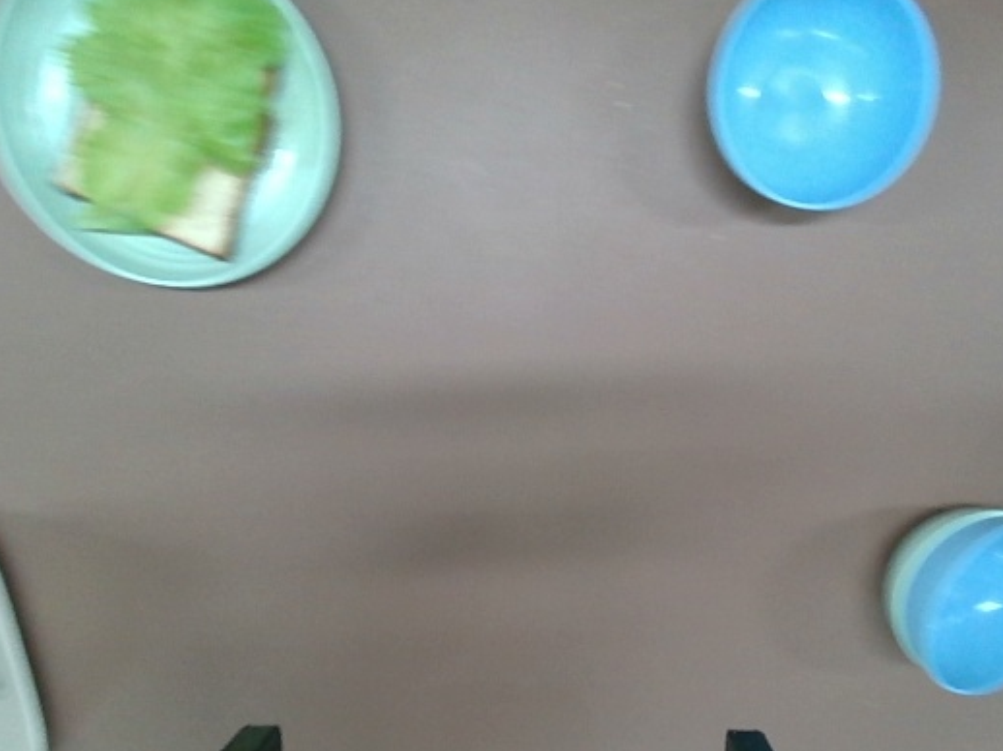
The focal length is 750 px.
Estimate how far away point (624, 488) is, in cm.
54.6
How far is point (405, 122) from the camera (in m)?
0.475
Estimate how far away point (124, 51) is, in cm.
42.8
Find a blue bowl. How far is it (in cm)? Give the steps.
Pixel: (825, 76)
Edge pixels: (707, 100), (938, 100)
Size in pixels = 938 − 707 = 231 px
True size ≈ 13.8 cm
Depth = focal length × true size ÷ size in pixels = 750 × 13.8 ÷ 231 = 44.8 cm
